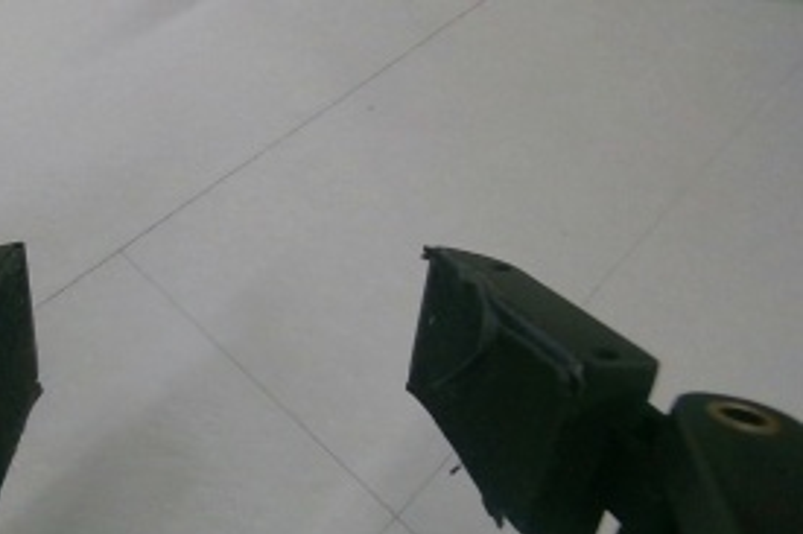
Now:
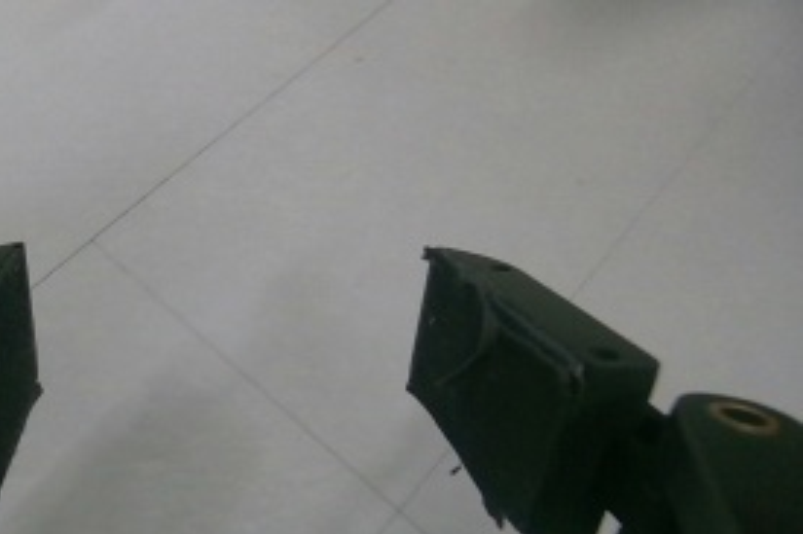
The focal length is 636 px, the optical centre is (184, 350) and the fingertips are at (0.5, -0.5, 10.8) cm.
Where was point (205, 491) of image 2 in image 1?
[217, 489]
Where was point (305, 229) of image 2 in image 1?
[320, 254]
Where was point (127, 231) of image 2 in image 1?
[154, 244]
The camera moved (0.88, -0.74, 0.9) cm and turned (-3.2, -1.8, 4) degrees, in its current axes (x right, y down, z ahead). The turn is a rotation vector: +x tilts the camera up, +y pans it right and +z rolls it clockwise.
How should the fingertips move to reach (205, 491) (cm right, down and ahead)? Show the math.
Same point in image 1: (217, 489)
Lens distortion: small
With the camera's turn undone = (217, 489) rotated by (3.2, 1.8, -4) degrees = (245, 449)
Shift in y = 449 - 491 = -42 px
Pixels from centre = 449 - 350 = 99 px
Depth = (focal length * move down - pixels from centre * move ahead) / shift = (636 * (-0.74) - 99 * 0.9) / (-42) = (-470.64 - 89.1) / (-42) = -559.74 / (-42) = 13.3 cm
Right of the camera = (x - centre x) * depth / focal length = (205 - 184) * 13.3 / 636 = 0.4 cm
Down from the camera = (y - centre y) * depth / focal length = (491 - 350) * 13.3 / 636 = 2.9 cm
From the fingertips = (right, down, depth) - fingertips = (0.4, 2.9, 13.3) - (0.5, -0.5, 10.8) = (-0.1, 3.4, 2.5) cm
Between the fingers? no
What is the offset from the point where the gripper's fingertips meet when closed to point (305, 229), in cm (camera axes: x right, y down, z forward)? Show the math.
Same point in image 1: (320, 254)
Lens distortion: small
With the camera's turn undone = (320, 254) rotated by (3.2, 1.8, -4) degrees = (334, 206)
Shift in x = 334 - 305 = 29 px
Pixels from centre = 334 - 184 = 150 px
Depth = (focal length * move right - pixels from centre * move ahead) / shift = (636 * 0.88 - 150 * 0.9) / 29 = (559.68 - 135) / 29 = 424.68 / 29 = 14.6 cm
Right of the camera = (x - centre x) * depth / focal length = (305 - 184) * 14.6 / 636 = 2.8 cm
Down from the camera = (y - centre y) * depth / focal length = (229 - 350) * 14.6 / 636 = -2.8 cm
From the fingertips = (right, down, depth) - fingertips = (2.8, -2.8, 14.6) - (0.5, -0.5, 10.8) = (2.3, -2.3, 3.8) cm
Between the fingers? no
